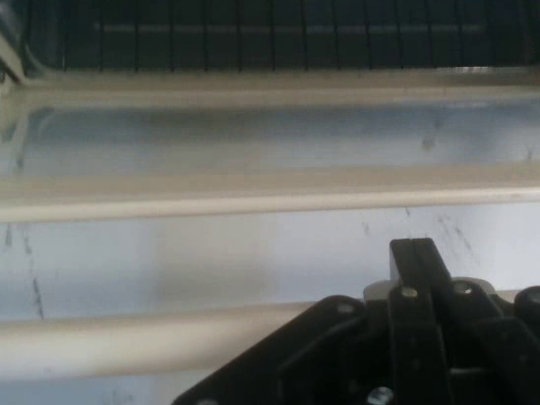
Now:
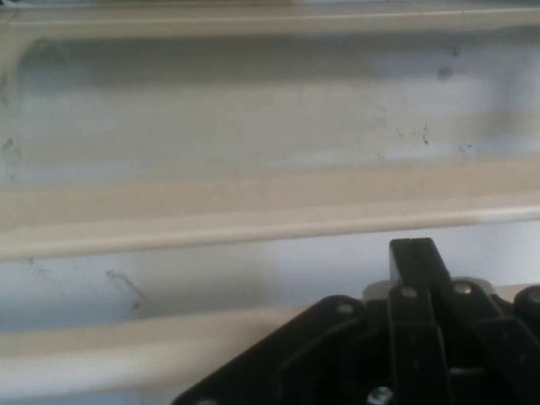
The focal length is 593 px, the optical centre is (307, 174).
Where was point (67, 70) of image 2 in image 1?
[80, 136]
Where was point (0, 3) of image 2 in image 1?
[18, 81]
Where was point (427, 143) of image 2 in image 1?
[409, 211]
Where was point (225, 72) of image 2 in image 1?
[226, 140]
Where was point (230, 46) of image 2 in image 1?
[231, 116]
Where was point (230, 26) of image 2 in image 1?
[232, 98]
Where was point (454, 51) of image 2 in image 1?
[438, 124]
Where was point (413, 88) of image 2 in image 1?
[399, 159]
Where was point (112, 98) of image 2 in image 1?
[121, 164]
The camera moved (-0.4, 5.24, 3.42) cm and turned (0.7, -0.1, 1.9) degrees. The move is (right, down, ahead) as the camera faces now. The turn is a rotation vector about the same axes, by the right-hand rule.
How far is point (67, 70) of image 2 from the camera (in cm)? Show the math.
Match in image 1: (80, 136)
Lens distortion: small
With the camera's turn undone = (80, 136) rotated by (-0.7, 0.1, -1.9) degrees = (80, 151)
Disparity in y = 151 - 70 = 81 px
Pixels from centre = 151 - 174 = -23 px
Depth = (focal length * move down - pixels from centre * move ahead) / disparity = (593 * 5.24 - (-23) * 3.42) / 81 = (3107.32 - (-78.66)) / 81 = 3185.98 / 81 = 39.3 cm
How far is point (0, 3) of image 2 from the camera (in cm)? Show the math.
Match in image 1: (18, 81)
Lens distortion: small
With the camera's turn undone = (18, 81) rotated by (-0.7, 0.1, -1.9) degrees = (17, 98)
Disparity in y = 98 - 3 = 95 px
Pixels from centre = 98 - 174 = -76 px
Depth = (focal length * move down - pixels from centre * move ahead) / disparity = (593 * 5.24 - (-76) * 3.42) / 95 = (3107.32 - (-259.92)) / 95 = 3367.24 / 95 = 35.4 cm
